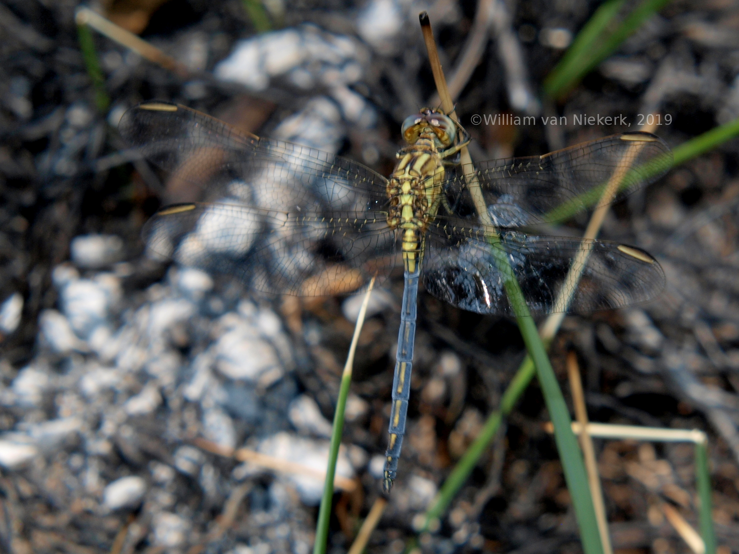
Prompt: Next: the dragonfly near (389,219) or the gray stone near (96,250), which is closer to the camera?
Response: Comparing the dragonfly near (389,219) with the gray stone near (96,250), the nearer to the camera is the dragonfly.

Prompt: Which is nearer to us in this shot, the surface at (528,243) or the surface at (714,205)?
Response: Comparing the surface at (528,243) and the surface at (714,205), the smaller distance from the camera belongs to the surface at (528,243).

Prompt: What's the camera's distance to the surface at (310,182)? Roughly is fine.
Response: In this image, the depth of the surface at (310,182) is roughly 6 centimeters.

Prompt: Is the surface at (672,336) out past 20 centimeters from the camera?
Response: No.

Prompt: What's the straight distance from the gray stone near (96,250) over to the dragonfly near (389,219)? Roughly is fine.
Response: The vector from the gray stone near (96,250) to the dragonfly near (389,219) has a length of 4 centimeters.

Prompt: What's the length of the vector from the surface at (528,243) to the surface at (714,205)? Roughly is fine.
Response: The actual distance between the surface at (528,243) and the surface at (714,205) is close to 5 centimeters.

